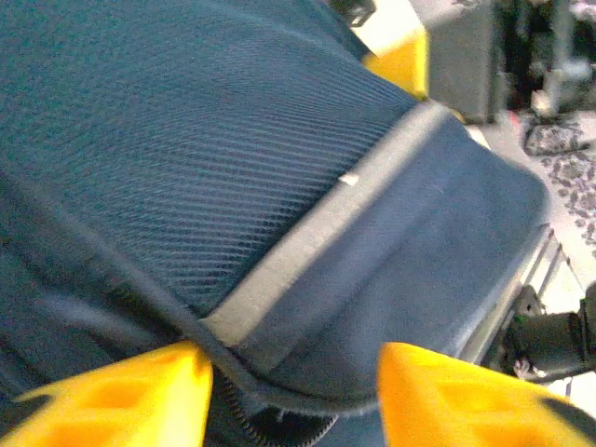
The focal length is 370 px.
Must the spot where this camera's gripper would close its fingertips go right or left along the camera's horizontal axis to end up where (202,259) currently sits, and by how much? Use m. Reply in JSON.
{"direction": "left", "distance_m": 0.023}

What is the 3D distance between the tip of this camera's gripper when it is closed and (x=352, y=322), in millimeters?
19

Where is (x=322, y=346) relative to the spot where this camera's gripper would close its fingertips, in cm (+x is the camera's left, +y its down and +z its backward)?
(-0.7, -0.3, -0.2)

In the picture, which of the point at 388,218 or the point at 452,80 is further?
the point at 452,80

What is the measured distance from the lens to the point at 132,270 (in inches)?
3.37

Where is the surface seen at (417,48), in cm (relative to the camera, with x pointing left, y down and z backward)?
(-6.5, -9.2, -18.8)

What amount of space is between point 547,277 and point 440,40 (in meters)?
0.54

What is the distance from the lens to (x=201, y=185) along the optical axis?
9.7 cm

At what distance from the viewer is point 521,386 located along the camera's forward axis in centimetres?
6.8

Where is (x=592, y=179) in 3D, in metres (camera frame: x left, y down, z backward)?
(-0.490, -0.077, -0.589)

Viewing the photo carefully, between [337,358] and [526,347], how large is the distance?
0.41 meters

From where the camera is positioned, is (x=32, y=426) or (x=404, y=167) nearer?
(x=32, y=426)

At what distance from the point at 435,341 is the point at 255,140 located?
8.0cm

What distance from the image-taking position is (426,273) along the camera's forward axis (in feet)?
0.38

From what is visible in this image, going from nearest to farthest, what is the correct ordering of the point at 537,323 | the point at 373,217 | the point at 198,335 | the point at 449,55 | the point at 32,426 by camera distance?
1. the point at 32,426
2. the point at 198,335
3. the point at 373,217
4. the point at 449,55
5. the point at 537,323

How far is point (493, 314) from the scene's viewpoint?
0.44 metres

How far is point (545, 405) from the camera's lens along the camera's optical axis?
6.2 centimetres

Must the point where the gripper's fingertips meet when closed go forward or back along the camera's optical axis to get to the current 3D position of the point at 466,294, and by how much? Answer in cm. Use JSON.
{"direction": "forward", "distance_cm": 2.3}

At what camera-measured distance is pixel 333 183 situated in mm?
112

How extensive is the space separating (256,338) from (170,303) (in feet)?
0.07

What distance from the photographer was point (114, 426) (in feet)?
0.19

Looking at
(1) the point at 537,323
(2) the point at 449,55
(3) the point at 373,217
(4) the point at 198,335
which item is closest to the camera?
(4) the point at 198,335

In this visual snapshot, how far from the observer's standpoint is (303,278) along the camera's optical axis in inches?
3.76

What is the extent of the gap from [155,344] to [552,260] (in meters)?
0.70

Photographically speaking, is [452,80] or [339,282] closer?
[339,282]

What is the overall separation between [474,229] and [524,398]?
0.242 feet

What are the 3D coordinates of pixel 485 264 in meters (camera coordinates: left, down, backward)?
(-0.066, 0.013, -0.123)
